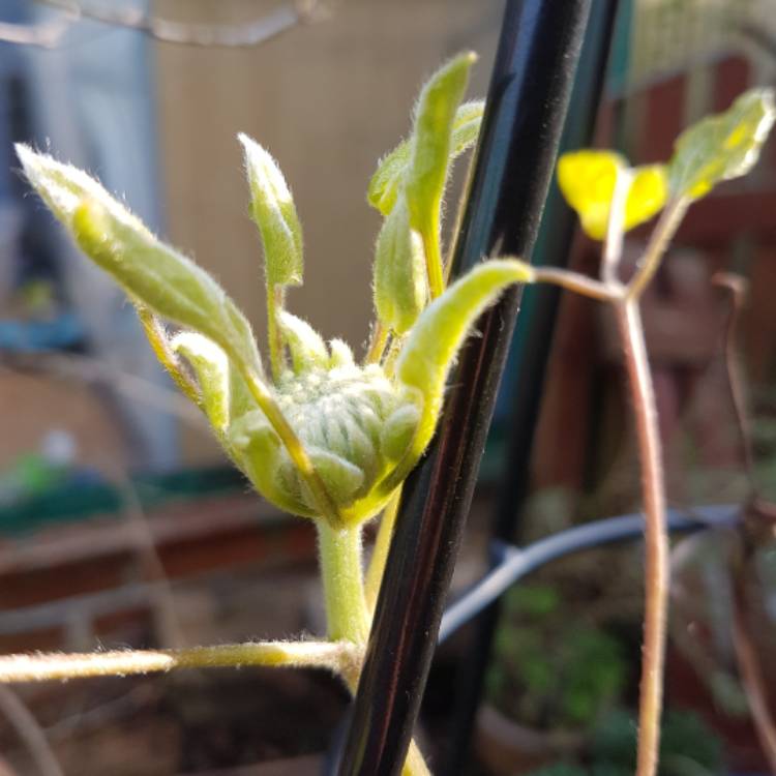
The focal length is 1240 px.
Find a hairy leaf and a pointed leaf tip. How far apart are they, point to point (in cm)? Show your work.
Hairy leaf: pixel (435, 141), depth ≈ 10.6 cm
Pointed leaf tip: pixel (273, 216), depth ≈ 12.3 cm
Gap across the image ≈ 1.6 cm
Depth gap = 12.3 − 10.6 = 1.7 cm
Distance = √(gap across the image² + depth gap²) = √(1.6² + 1.7²) = 2.3 cm
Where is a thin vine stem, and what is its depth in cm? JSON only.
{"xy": [381, 549], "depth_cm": 13.0}
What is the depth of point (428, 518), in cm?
11.2
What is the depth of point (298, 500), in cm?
11.2
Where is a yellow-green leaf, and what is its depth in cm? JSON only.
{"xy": [444, 348], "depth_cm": 10.3}
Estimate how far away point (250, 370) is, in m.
0.106
